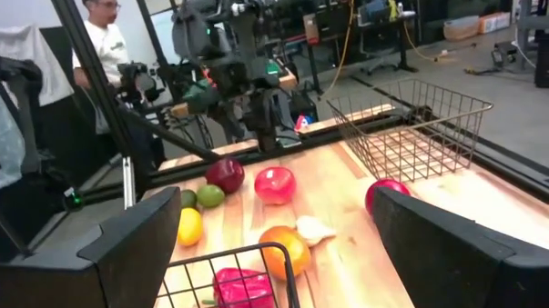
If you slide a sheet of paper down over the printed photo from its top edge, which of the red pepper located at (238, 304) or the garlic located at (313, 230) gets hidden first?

The garlic.

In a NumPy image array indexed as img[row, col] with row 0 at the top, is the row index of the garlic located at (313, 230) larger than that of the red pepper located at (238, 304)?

No.

